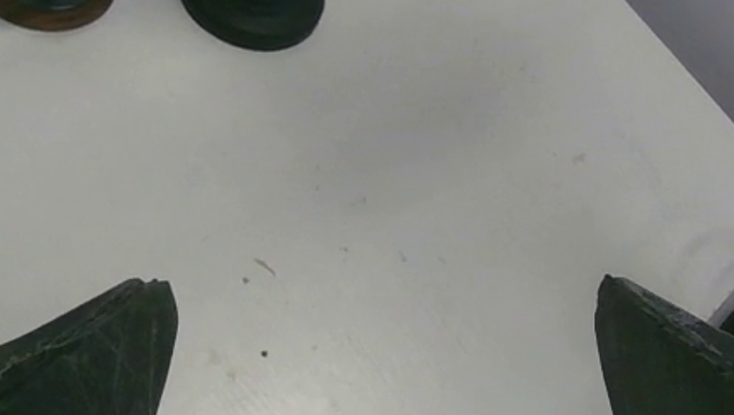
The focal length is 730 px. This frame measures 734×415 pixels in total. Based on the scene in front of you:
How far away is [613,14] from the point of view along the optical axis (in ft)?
2.33

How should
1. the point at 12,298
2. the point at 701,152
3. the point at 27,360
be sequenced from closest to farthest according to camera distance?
1. the point at 27,360
2. the point at 12,298
3. the point at 701,152

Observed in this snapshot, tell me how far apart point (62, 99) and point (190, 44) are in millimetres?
98

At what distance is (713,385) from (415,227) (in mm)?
432

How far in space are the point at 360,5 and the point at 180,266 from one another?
271 mm

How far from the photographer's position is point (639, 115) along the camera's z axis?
660 millimetres

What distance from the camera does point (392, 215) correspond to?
521mm

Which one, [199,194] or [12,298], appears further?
[199,194]

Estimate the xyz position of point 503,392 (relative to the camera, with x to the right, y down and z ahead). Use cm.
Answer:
(9.2, 12.5, 49.3)

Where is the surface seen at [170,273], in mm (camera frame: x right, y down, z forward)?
(-120, 40, 449)

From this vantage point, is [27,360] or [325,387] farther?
[325,387]

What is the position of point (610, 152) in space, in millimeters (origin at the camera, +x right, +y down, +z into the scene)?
(212, -48, 627)

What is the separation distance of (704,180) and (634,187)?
0.289 feet

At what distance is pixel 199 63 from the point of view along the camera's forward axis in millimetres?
520

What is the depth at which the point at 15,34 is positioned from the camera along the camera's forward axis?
48.0cm

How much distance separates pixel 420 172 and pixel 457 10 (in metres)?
0.17

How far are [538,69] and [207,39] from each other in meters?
0.29

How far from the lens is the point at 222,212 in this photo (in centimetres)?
47.8

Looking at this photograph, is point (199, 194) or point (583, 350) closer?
point (199, 194)

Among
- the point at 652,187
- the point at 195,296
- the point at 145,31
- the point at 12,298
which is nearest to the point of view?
the point at 12,298

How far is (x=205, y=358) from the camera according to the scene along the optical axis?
1.425 feet

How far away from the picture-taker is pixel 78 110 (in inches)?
18.62

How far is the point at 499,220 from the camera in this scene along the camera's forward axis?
554 millimetres
